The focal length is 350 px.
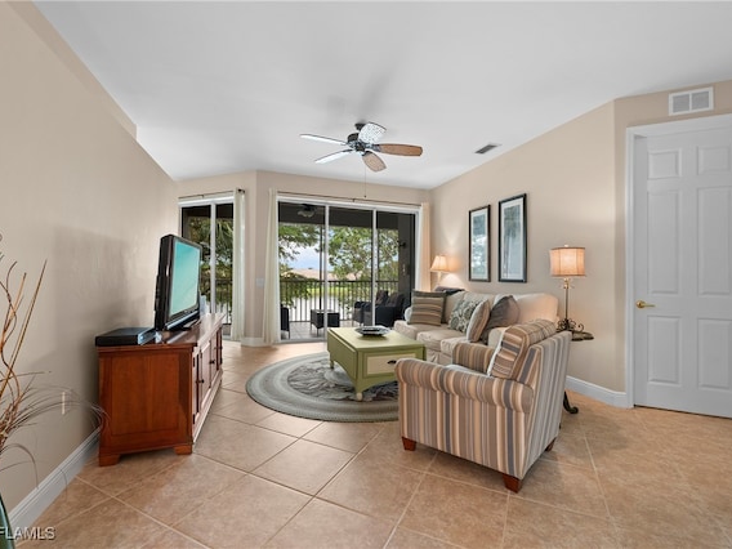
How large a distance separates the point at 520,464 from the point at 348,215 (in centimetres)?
482

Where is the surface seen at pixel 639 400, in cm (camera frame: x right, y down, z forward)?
(238, 109, 294)

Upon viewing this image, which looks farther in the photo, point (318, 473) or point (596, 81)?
point (596, 81)

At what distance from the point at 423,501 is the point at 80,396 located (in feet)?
6.74

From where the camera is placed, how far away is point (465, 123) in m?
3.49

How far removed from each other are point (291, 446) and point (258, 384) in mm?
1333

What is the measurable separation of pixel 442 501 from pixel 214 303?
16.5 feet

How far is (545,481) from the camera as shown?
1891 mm

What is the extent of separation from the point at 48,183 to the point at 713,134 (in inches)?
179

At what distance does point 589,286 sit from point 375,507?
2.76 meters

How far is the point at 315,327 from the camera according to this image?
20.4ft

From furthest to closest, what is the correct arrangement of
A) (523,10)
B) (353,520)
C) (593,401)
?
(593,401)
(523,10)
(353,520)

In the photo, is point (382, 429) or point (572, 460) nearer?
point (572, 460)

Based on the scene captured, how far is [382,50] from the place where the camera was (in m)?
2.40

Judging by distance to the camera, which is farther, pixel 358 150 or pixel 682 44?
pixel 358 150

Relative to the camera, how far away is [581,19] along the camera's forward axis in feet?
6.71

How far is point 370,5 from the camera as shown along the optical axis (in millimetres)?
2002

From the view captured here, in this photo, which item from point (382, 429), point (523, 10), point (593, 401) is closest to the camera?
point (523, 10)

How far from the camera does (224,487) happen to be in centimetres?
189

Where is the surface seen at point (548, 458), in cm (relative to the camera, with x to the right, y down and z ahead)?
(114, 114, 213)

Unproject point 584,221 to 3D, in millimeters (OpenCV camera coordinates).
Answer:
(2109, -515, 3284)

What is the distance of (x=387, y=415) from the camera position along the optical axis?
277cm

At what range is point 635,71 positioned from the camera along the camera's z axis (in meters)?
2.55
